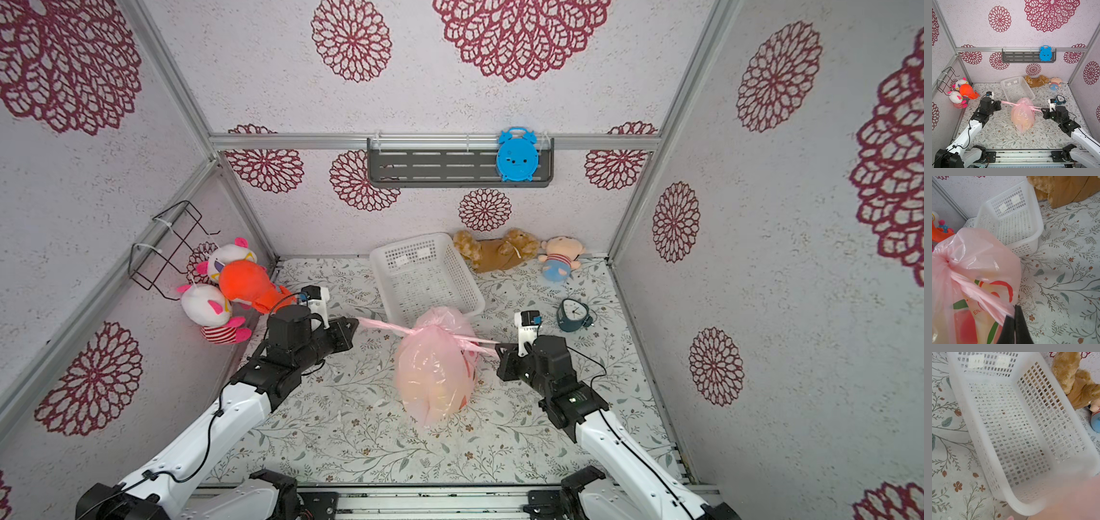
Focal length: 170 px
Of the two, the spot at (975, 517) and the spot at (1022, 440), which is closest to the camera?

The spot at (975, 517), it seems.

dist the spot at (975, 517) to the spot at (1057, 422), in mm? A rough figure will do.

About 280 mm apart.

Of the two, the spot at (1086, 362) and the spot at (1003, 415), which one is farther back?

The spot at (1086, 362).

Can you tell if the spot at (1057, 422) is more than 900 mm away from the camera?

nope

